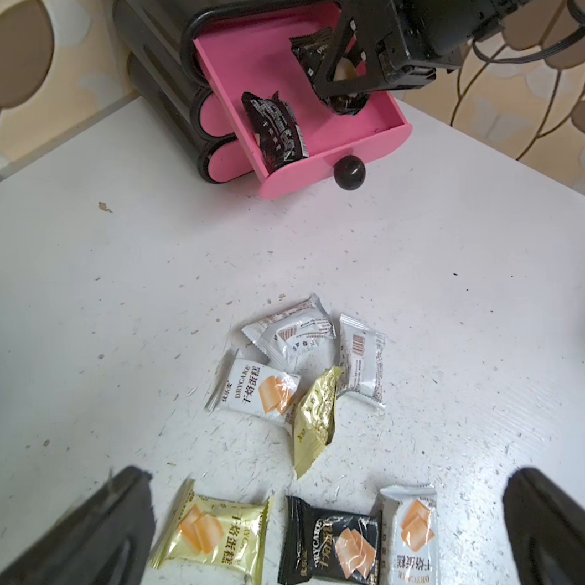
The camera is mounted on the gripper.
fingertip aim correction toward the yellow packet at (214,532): 0.085 meters left; 0.187 meters down
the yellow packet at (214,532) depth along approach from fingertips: 0.098 meters
